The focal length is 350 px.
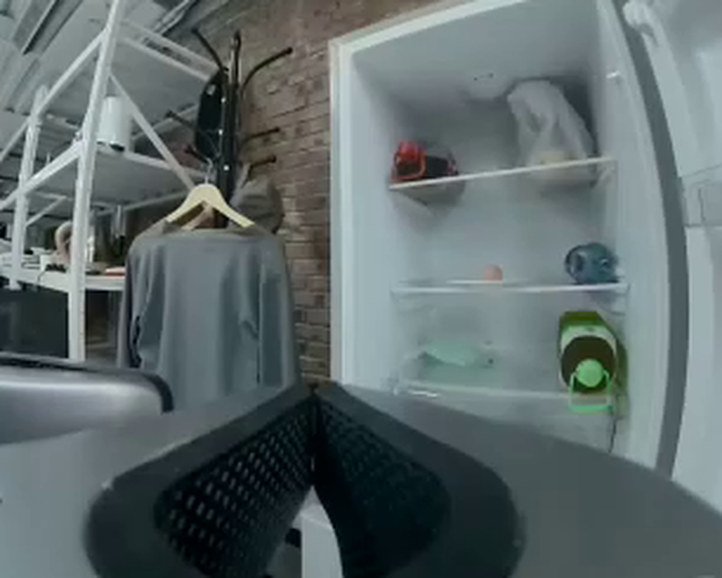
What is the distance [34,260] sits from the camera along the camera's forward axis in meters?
1.407

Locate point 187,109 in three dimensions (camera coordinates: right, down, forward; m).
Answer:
(-0.874, -0.892, 1.522)

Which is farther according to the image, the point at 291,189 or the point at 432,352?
the point at 291,189

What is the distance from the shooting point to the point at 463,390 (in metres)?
0.594

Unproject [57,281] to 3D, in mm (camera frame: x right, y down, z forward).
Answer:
(-1023, 18, 976)

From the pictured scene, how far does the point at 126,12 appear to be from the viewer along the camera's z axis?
153.6 centimetres

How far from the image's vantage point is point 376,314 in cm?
64.1

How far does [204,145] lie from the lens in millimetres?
896

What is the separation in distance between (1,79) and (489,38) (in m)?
4.459

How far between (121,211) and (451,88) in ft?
7.106

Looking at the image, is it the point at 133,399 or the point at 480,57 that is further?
the point at 480,57

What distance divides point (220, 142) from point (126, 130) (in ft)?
1.873

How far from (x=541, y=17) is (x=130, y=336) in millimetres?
1120

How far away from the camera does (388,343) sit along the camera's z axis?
0.689 meters

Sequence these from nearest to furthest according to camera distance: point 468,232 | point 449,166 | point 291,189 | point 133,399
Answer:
1. point 133,399
2. point 449,166
3. point 468,232
4. point 291,189

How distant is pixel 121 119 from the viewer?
1.051 meters

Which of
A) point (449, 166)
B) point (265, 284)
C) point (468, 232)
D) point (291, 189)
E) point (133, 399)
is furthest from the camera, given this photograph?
point (291, 189)

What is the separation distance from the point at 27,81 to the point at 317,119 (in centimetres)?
355.3

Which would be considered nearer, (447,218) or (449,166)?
(449,166)

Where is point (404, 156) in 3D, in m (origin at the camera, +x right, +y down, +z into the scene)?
(0.083, -0.237, 0.621)

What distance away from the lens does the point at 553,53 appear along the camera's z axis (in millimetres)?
519

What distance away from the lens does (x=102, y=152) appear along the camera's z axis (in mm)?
955

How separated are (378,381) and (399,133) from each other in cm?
51.7
